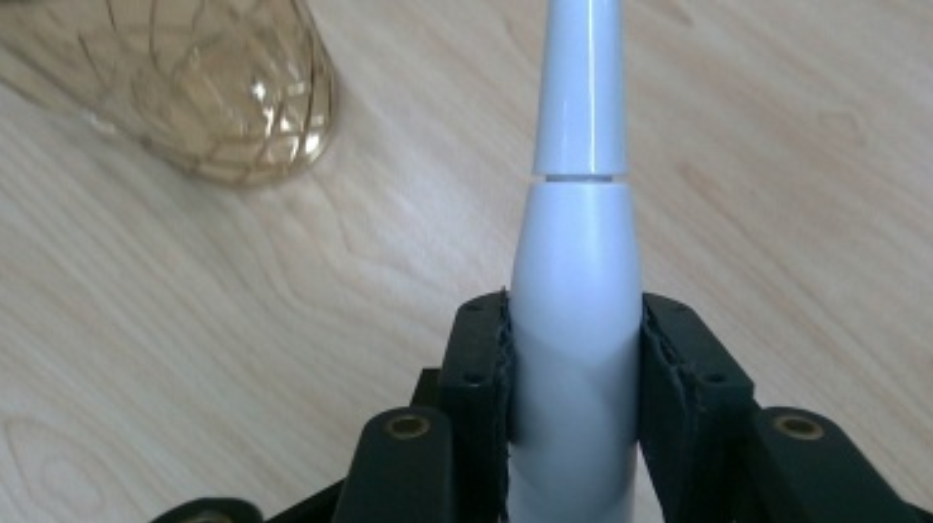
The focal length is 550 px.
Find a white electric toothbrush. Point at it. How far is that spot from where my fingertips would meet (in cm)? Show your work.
Where the fingertips would meet: at (568, 334), depth ≈ 11.2 cm
White electric toothbrush: at (575, 281), depth ≈ 8.7 cm
Ahead = object depth − fingertip depth = 8.7 − 11.2 = -2.5 cm
Right of the fingertips ≈ -0.1 cm
Down from the fingertips ≈ -1.0 cm
Total distance = √(ahead² + right² + down²) = √((-2.5)² + (-0.1)² + (-1.0)²) = 2.7 cm
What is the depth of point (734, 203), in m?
0.209
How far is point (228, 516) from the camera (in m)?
0.059
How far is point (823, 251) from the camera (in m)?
0.206
